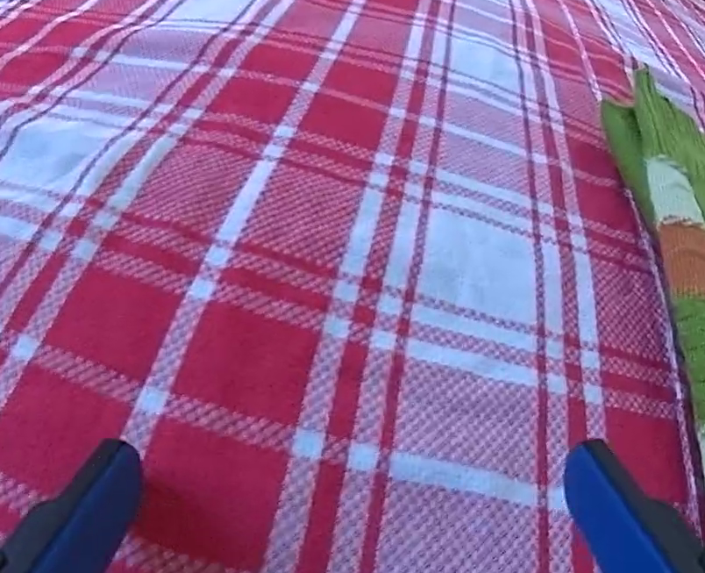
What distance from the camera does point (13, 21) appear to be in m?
0.25

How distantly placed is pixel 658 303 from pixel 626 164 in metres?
0.08

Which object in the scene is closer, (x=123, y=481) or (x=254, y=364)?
(x=123, y=481)

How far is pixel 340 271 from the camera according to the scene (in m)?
0.17

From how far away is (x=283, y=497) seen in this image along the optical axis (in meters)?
0.12

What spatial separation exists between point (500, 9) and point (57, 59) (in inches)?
12.15

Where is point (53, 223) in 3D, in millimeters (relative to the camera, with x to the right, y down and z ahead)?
(-99, -21, 157)

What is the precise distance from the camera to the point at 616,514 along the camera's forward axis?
0.08 meters

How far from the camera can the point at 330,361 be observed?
146mm

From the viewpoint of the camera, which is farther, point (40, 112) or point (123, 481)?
point (40, 112)

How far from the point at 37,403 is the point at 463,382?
117 millimetres

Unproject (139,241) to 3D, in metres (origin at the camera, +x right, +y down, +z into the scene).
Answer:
(-0.067, -0.014, 0.160)

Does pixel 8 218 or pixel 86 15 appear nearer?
pixel 8 218

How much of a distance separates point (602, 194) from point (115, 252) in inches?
8.20

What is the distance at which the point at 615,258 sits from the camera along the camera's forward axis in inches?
7.94

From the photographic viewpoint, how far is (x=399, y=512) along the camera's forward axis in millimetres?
120

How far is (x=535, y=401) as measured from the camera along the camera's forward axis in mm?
150

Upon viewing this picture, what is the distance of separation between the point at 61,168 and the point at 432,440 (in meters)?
0.16

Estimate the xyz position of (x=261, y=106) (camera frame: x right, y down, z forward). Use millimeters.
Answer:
(-39, -78, 221)

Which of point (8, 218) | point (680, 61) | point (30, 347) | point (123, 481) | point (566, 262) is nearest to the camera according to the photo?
point (123, 481)

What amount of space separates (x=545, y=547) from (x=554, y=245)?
0.388 feet

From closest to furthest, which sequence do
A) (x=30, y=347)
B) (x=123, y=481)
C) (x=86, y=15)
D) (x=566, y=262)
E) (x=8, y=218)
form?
(x=123, y=481) < (x=30, y=347) < (x=8, y=218) < (x=566, y=262) < (x=86, y=15)

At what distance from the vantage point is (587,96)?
0.974 feet
